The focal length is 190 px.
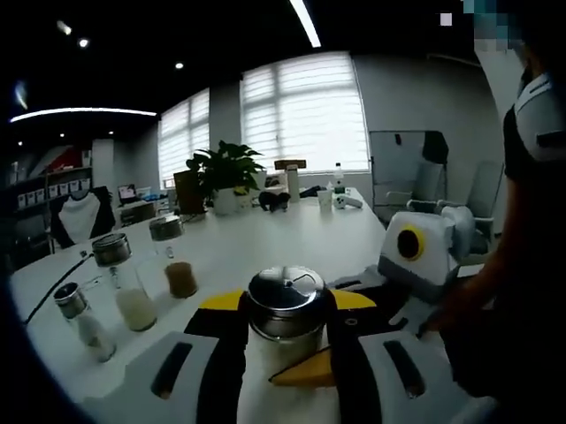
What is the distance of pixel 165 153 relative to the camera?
3.19 meters

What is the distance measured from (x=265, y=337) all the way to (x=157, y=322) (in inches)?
7.72

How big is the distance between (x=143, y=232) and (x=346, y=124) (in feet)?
7.46

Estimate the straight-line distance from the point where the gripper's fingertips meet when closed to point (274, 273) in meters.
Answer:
0.02

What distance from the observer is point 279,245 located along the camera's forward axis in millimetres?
447

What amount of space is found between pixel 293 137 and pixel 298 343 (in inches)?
96.67

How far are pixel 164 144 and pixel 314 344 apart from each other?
4.34 metres

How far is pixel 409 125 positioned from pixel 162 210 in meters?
3.51

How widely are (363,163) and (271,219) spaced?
5.866 feet

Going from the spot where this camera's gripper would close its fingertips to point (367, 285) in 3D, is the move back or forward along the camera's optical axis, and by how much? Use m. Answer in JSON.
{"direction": "forward", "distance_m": 0.029}

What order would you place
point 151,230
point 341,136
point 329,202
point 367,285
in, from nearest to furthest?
point 367,285 < point 151,230 < point 329,202 < point 341,136

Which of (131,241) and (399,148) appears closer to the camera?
(131,241)

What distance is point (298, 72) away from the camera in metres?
2.07

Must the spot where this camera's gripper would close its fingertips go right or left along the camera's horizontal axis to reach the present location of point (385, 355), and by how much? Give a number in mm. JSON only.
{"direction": "right", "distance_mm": 35}

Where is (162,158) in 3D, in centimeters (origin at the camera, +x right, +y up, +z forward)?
(-276.9, 112.2, 326.4)

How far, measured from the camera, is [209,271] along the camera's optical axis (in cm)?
32.2

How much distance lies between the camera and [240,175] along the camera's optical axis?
0.86 metres

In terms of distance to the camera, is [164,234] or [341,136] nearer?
[164,234]

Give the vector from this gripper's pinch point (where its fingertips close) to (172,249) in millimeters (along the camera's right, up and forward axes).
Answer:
(-162, -6, 98)

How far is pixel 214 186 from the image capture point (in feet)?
2.74

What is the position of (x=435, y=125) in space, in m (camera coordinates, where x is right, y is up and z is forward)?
(1.782, 1.022, 1.558)

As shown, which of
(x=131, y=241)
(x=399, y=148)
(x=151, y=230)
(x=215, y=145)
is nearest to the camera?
(x=151, y=230)

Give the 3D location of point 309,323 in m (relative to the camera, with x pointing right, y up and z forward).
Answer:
(0.010, -0.059, 0.084)

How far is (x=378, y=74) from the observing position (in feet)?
5.53

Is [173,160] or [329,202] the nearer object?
[329,202]

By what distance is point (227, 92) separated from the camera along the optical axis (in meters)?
2.42

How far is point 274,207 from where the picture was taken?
0.83 metres
